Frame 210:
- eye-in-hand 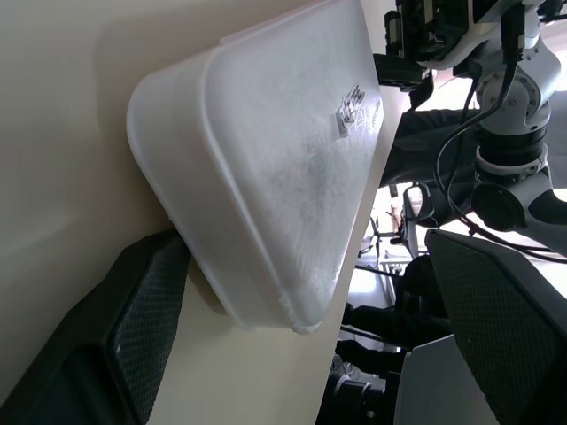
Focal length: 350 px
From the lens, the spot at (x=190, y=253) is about 9 centimeters away.
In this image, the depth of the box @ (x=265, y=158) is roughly 8 centimeters.
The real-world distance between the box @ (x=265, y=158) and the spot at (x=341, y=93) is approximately 8 centimeters.
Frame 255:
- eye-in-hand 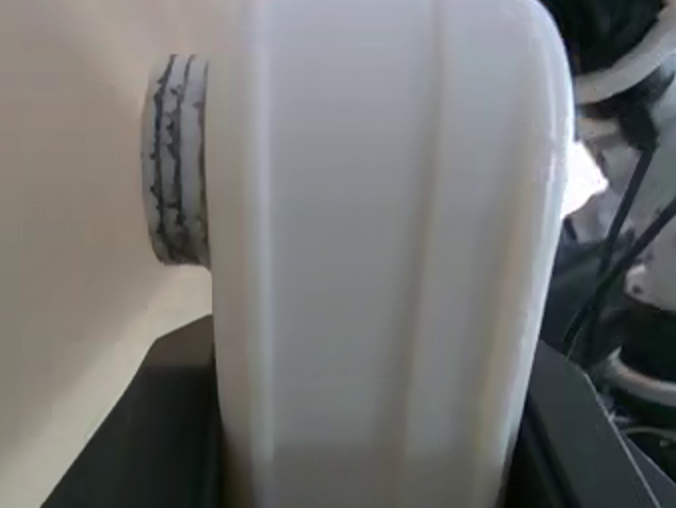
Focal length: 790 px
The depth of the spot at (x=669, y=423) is 40 centimeters.
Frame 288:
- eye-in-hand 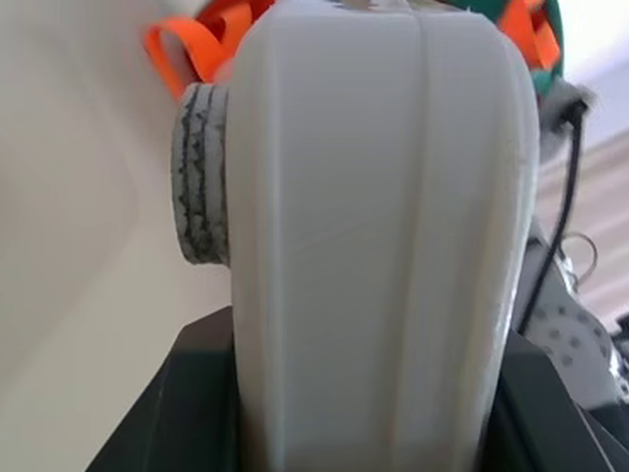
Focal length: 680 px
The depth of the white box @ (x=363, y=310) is 6 centimeters.
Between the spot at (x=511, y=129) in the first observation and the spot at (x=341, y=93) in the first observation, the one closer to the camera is the spot at (x=341, y=93) in the first observation.
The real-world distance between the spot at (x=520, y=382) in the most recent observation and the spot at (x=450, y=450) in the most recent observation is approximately 1 centimeter.
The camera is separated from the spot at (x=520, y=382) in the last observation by 7 centimeters.
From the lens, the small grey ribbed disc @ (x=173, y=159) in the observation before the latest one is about 6 centimeters away.
